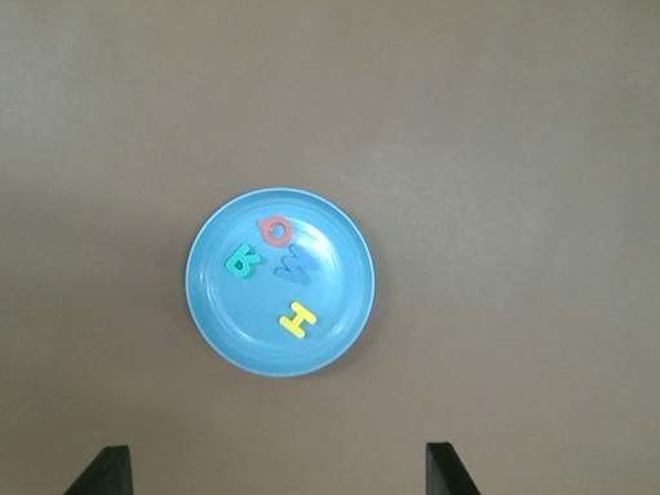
Not the length, the width: how wide is the blue plate? In millimetres, please. Format: JSON
Answer:
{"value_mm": 195}
